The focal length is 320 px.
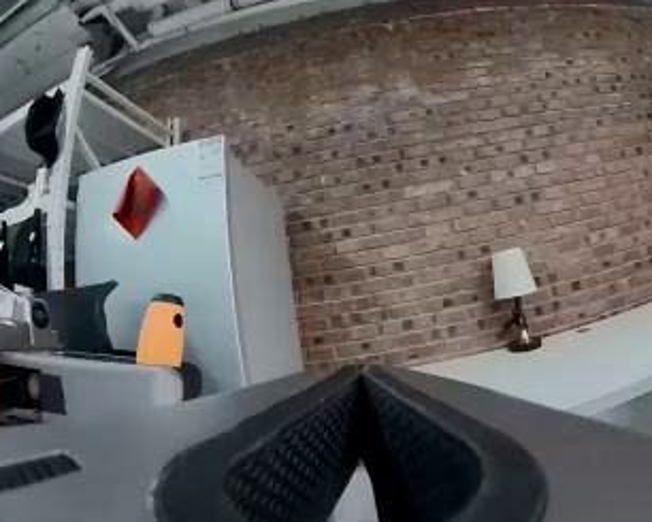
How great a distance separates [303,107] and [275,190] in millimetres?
438

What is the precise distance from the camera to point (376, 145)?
1.373m

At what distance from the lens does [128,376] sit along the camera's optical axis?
168 millimetres

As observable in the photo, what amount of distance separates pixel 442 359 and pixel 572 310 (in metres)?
0.604

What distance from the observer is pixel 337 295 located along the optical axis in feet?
4.482

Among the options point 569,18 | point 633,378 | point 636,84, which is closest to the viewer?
point 633,378

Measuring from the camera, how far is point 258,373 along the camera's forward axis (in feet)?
2.813

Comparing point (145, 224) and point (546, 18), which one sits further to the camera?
point (546, 18)

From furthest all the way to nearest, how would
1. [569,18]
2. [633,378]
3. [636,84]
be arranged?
[569,18], [636,84], [633,378]

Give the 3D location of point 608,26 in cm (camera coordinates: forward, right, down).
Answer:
(114.8, 164.6, -131.7)

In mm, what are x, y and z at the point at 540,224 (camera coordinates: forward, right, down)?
(1211, 921, -132)

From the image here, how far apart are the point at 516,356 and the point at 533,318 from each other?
23.8 cm

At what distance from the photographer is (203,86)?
5.237ft

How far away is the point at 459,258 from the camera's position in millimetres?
1275

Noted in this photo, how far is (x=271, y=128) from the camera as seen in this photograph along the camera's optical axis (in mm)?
1483

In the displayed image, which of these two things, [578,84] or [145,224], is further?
[578,84]

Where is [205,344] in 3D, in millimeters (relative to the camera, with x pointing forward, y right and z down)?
(786, -295, 208)

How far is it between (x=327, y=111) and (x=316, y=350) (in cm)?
108.9

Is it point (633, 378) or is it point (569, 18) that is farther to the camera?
point (569, 18)

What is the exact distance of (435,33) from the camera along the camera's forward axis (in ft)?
4.437

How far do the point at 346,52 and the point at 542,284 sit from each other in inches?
57.75

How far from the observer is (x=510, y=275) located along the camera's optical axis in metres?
1.101

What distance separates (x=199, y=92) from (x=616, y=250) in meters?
2.274
